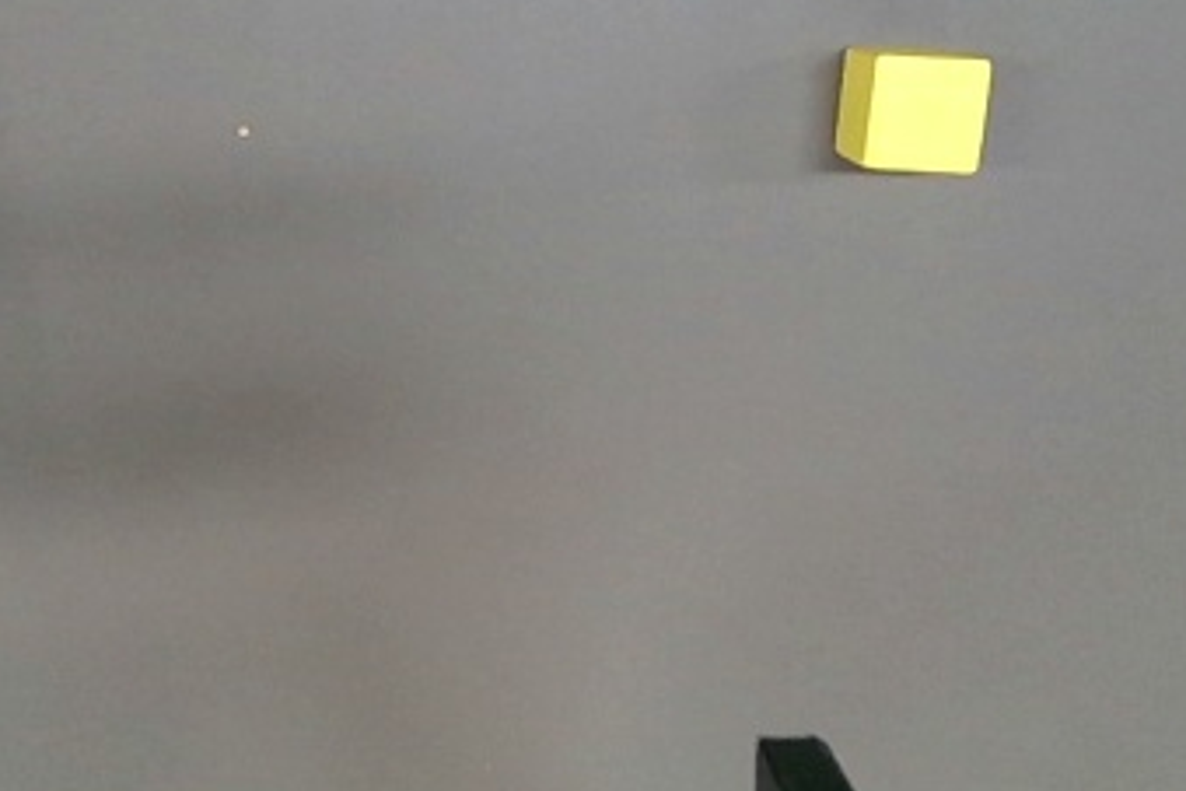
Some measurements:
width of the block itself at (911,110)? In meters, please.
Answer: 0.059m
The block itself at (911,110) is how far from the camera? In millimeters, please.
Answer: 573mm
